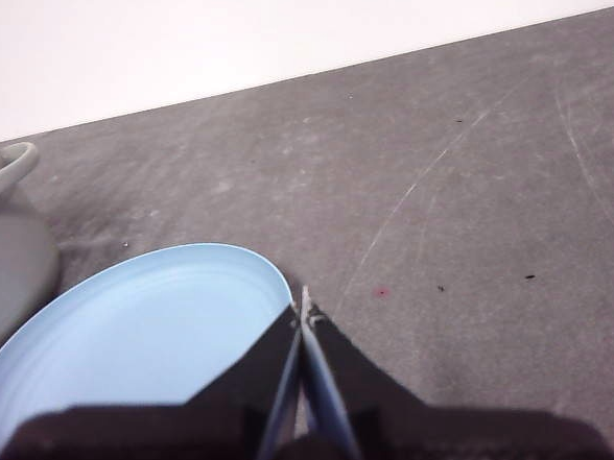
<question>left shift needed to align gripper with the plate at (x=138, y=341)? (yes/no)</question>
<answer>yes</answer>
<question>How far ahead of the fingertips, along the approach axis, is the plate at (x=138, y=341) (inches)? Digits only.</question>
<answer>6.1</answer>
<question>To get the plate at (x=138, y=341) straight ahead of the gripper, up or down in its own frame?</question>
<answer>down</answer>
